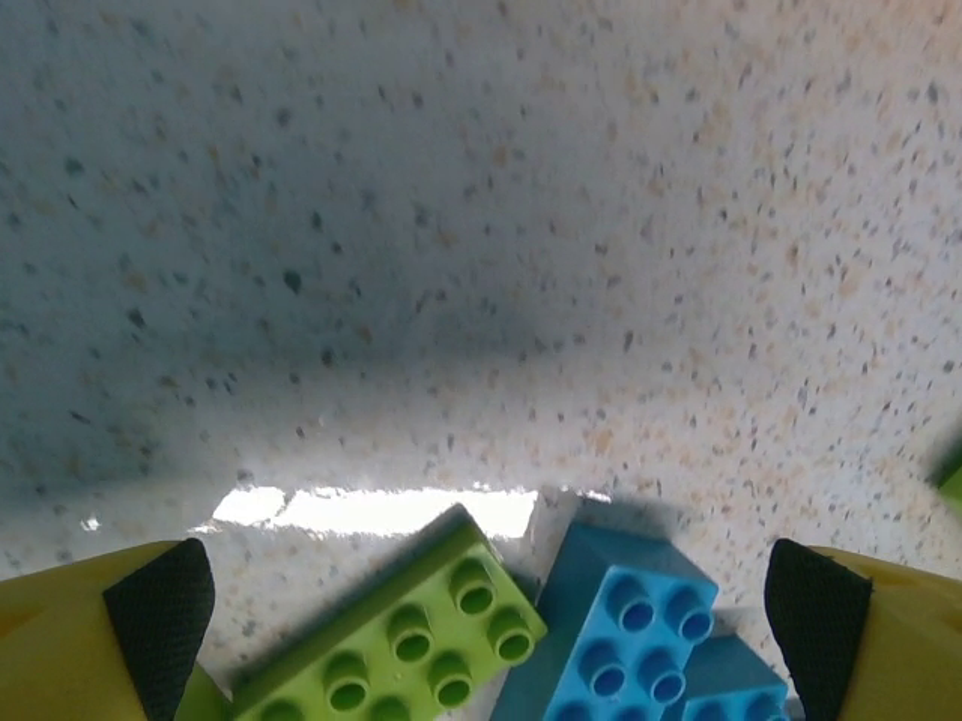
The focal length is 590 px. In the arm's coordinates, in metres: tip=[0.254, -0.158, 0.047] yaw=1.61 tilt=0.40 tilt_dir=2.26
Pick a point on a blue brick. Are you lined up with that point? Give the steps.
Blue brick: at (624, 616)
Going straight down, the gripper lands at: (435, 480)
Offset right in the image ≈ 0.037 m
Offset up in the image ≈ -0.028 m
Image right, in the arm's axes = (cos(yaw), sin(yaw)) = (cos(1.61), sin(1.61)) = (-0.039, 0.999)
Image up, in the arm's axes = (-sin(yaw), cos(yaw)) = (-0.999, -0.039)
Move = offset right × image right + offset up × image up = 0.037 × (-0.039, 0.999) + (-0.028) × (-0.999, -0.039) = (0.027, 0.038) m
Target = tip + move = (0.254, -0.158) + (0.027, 0.038) = (0.281, -0.120) m
Length of the move = √(0.027² + 0.038²) = 0.047 m
Lined up (within 0.02 m)? 0.047 ≥ 0.02, so no
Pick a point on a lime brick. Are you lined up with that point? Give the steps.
Lime brick: at (406, 639)
Going straight down, the gripper lands at: (435, 480)
Offset right in the image ≈ -0.009 m
Offset up in the image ≈ -0.031 m
Image right, in the arm's axes = (cos(yaw), sin(yaw)) = (cos(1.61), sin(1.61)) = (-0.039, 0.999)
Image up, in the arm's axes = (-sin(yaw), cos(yaw)) = (-0.999, -0.039)
Move = offset right × image right + offset up × image up = -0.009 × (-0.039, 0.999) + (-0.031) × (-0.999, -0.039) = (0.031, -0.008) m
Target = tip + move = (0.254, -0.158) + (0.031, -0.008) = (0.285, -0.166) m
Length of the move = √(0.031² + (-0.008)²) = 0.032 m
Lined up (within 0.02 m)? 0.032 ≥ 0.02, so no
